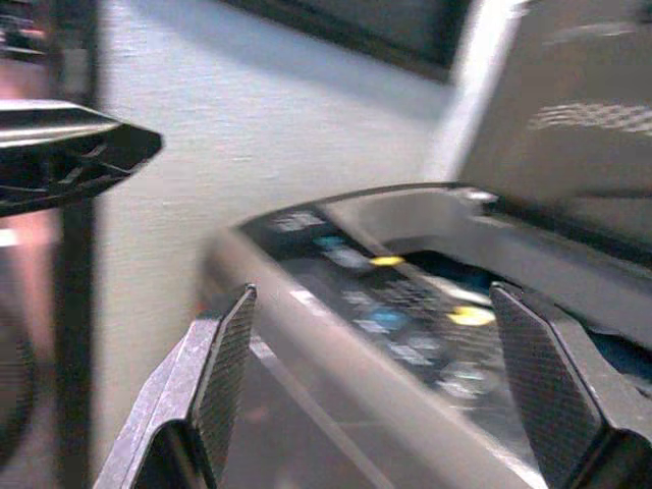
<question>Which one is farther, camera-wise: the spot at pixel (222, 342) or the dark control panel seen at (392, 311)? If something is missing from the image, reply "skip".</question>
<answer>dark control panel seen at (392, 311)</answer>
<question>Where in the image can you see the pale wall? If something is missing from the image, reply "skip".</question>
<answer>(275, 131)</answer>
<question>Where in the image do you see the raised lid, and how far from the camera (in cm)? If something is missing from the image, reply "skip".</question>
<answer>(582, 113), 51 cm</answer>
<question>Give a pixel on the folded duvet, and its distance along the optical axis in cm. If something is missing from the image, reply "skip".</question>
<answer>skip</answer>
